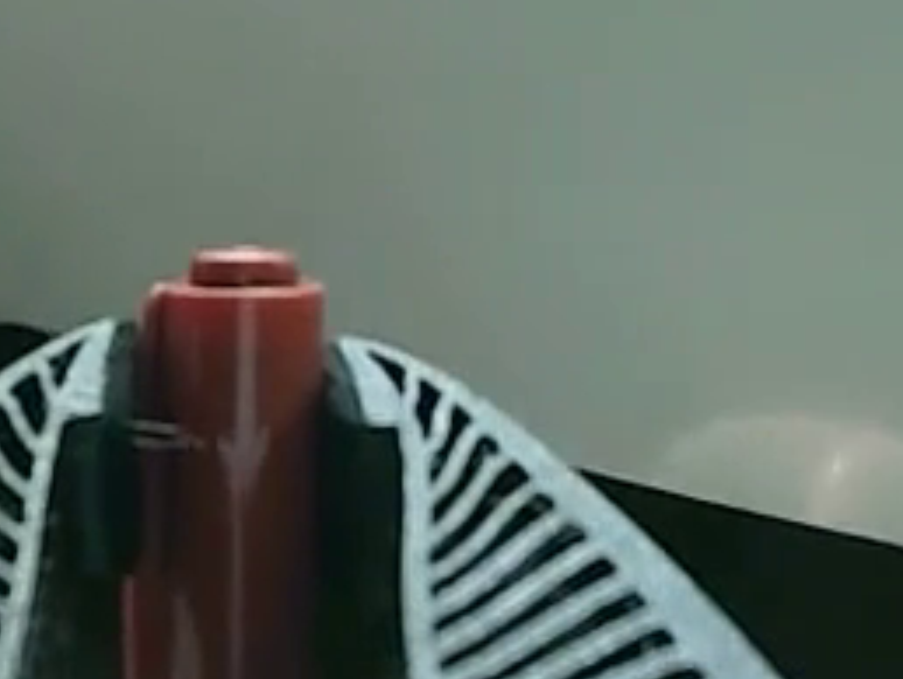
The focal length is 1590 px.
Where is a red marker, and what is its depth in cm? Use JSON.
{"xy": [218, 600], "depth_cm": 12.9}
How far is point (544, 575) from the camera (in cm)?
10.1
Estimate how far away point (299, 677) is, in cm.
13.0
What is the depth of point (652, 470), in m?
0.49
